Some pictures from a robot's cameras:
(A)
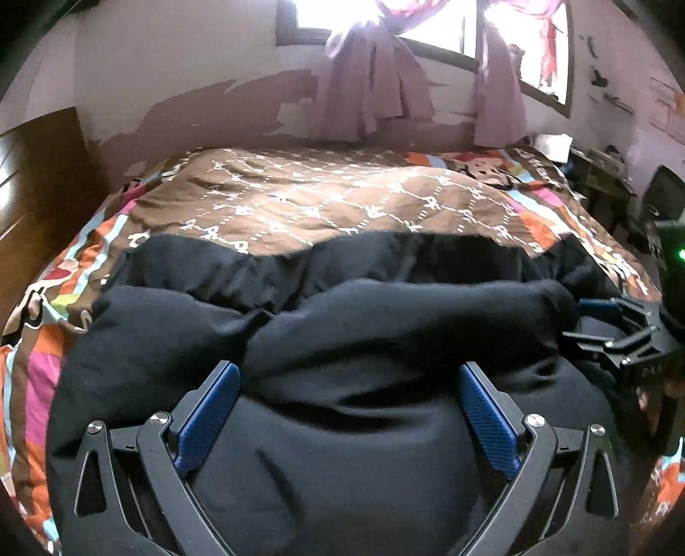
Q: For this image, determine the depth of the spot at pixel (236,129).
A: The distance between the lens and the spot at pixel (236,129) is 78.9 centimetres.
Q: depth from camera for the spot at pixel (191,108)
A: The distance between the lens and the spot at pixel (191,108) is 67.1 centimetres.
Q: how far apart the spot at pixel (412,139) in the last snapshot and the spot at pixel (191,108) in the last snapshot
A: distance from the spot at pixel (412,139) in the last snapshot to the spot at pixel (191,108) in the last snapshot is roughly 89.3 centimetres
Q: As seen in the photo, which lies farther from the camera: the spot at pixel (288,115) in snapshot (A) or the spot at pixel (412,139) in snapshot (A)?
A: Between the spot at pixel (288,115) in snapshot (A) and the spot at pixel (412,139) in snapshot (A), the object deeper in the scene is the spot at pixel (412,139) in snapshot (A).
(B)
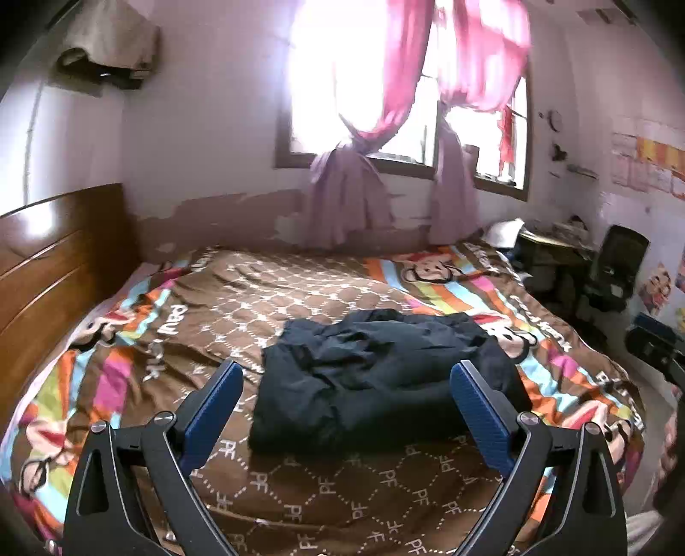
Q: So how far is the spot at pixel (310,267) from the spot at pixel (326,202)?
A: A string stretched from the spot at pixel (310,267) to the spot at pixel (326,202) would measure 33.3 centimetres.
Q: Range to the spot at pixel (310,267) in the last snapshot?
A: The depth of the spot at pixel (310,267) in the last snapshot is 114.2 centimetres.
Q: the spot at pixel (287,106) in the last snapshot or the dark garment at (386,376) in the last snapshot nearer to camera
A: Comparing how far the spot at pixel (287,106) in the last snapshot and the dark garment at (386,376) in the last snapshot are from the camera, the nearer is the dark garment at (386,376) in the last snapshot.
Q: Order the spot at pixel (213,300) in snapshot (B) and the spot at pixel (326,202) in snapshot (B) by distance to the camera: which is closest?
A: Of the two, the spot at pixel (213,300) in snapshot (B) and the spot at pixel (326,202) in snapshot (B), the one nearest the camera is the spot at pixel (213,300) in snapshot (B).
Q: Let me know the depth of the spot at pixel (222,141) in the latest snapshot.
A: The camera's distance to the spot at pixel (222,141) in the latest snapshot comes out to 103.6 centimetres.
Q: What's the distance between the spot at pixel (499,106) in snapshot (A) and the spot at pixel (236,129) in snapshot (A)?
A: distance from the spot at pixel (499,106) in snapshot (A) to the spot at pixel (236,129) in snapshot (A) is roughly 114.4 centimetres
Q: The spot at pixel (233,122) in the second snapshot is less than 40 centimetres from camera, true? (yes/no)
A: no
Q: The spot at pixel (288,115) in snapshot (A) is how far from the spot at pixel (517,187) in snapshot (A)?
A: The estimated distance from the spot at pixel (288,115) in snapshot (A) to the spot at pixel (517,187) in snapshot (A) is 91.9 centimetres.
